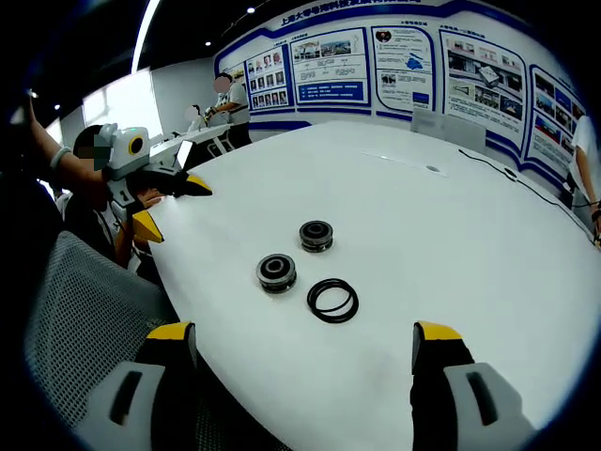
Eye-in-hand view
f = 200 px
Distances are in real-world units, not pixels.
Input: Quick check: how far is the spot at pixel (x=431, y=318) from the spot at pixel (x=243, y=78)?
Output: 410.4 cm
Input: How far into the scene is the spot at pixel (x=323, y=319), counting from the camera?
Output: 17.0 cm
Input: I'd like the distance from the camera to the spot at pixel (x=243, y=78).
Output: 274.5 cm
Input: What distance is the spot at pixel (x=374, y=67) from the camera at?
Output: 152.0 cm
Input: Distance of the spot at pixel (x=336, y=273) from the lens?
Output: 21.3 cm
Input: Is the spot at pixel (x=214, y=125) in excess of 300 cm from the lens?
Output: nope
